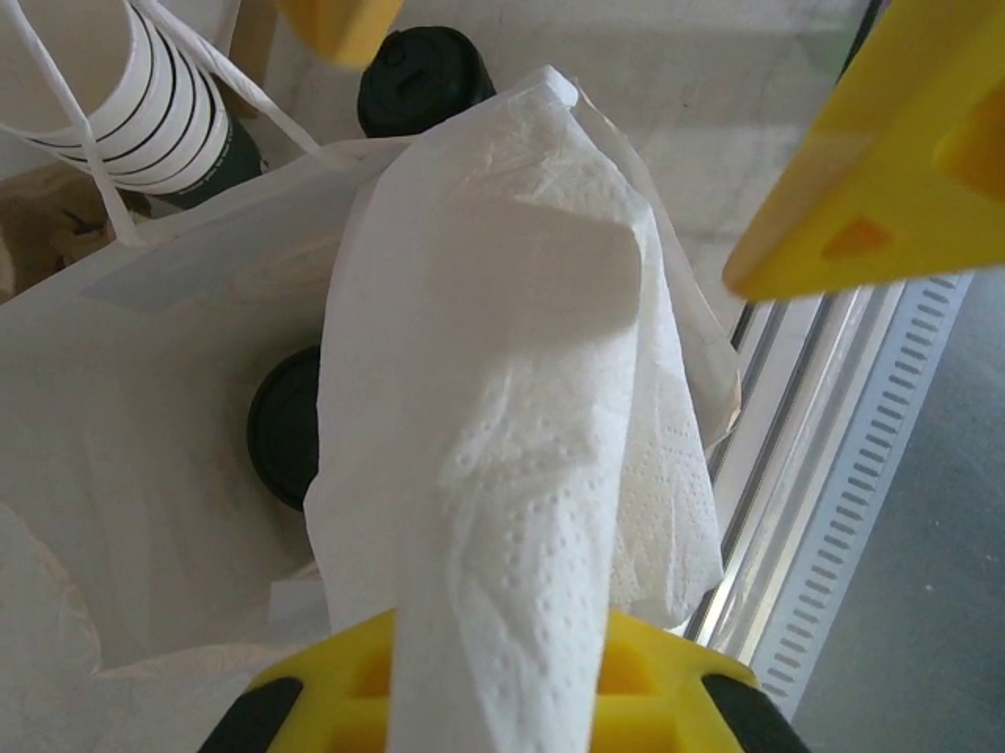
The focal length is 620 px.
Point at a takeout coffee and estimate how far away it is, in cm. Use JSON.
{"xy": [288, 427], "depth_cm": 30.2}
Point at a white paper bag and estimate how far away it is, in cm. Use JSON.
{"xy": [157, 338], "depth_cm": 24.9}
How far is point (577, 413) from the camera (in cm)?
6.6
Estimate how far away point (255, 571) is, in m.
0.279
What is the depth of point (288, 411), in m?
0.302
